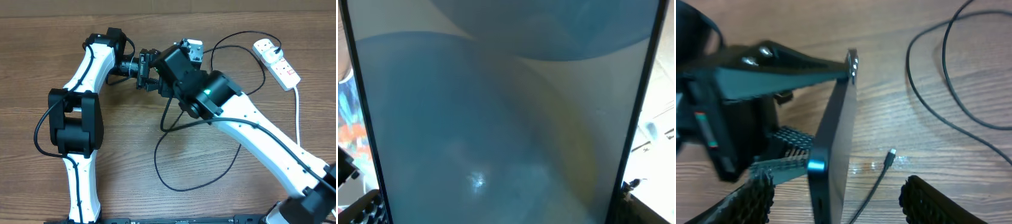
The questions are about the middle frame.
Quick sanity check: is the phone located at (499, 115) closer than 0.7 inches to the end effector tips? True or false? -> False.
